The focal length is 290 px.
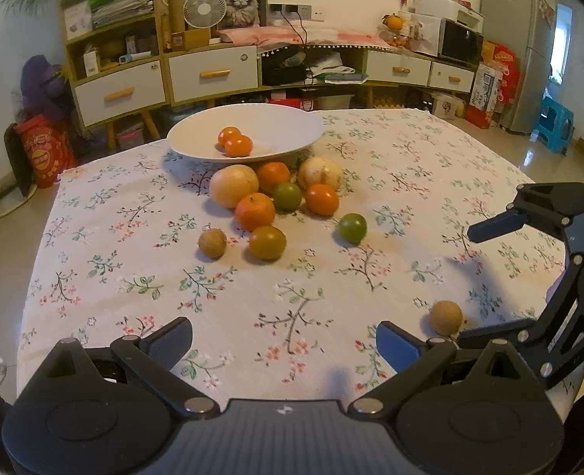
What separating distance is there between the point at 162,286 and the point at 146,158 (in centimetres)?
25.5

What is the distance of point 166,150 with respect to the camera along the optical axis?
1.301ft

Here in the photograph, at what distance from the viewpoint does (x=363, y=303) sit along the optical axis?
214mm

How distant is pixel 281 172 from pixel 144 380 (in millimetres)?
267

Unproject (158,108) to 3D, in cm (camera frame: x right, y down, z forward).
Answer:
(-57.0, -56.9, 105.9)

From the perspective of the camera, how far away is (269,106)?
0.435 metres

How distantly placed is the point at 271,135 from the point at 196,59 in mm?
815

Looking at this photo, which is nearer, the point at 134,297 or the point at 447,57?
the point at 134,297

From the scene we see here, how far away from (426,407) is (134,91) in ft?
3.998

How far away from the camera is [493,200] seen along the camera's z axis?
328mm

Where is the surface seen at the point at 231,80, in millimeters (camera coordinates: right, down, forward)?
(-244, -649, 1038)

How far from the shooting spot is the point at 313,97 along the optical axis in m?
1.238

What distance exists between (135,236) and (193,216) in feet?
0.212

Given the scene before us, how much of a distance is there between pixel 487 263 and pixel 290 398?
0.226 metres

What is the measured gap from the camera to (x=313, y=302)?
0.699 ft

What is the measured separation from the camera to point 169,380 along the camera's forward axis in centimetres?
6.4

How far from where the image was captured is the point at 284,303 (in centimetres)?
21.2

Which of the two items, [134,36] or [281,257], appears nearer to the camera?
[281,257]

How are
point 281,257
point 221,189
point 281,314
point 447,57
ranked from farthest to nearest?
point 447,57, point 221,189, point 281,257, point 281,314

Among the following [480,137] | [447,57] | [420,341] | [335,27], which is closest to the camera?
[420,341]

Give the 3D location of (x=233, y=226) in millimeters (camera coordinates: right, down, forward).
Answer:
(-57, -11, 276)

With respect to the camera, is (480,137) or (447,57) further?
(480,137)

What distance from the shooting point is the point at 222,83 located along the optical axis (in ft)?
3.389
